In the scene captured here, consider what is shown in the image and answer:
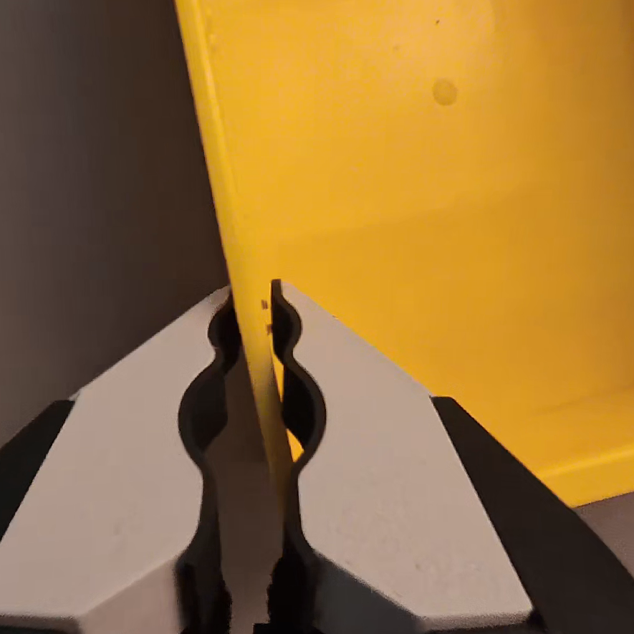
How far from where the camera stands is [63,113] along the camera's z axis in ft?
0.650

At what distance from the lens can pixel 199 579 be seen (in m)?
0.070

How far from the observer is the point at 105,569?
6.5 centimetres

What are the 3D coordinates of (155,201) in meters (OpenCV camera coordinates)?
(-0.060, -0.041, 0.206)

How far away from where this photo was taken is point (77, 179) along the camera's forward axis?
199 millimetres

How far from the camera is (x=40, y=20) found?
197mm

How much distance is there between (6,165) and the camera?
19.3 centimetres

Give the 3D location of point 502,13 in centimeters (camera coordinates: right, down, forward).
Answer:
(6.8, -11.5, 23.6)

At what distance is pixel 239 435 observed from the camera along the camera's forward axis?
212 millimetres

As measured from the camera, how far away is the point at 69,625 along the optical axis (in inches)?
2.34
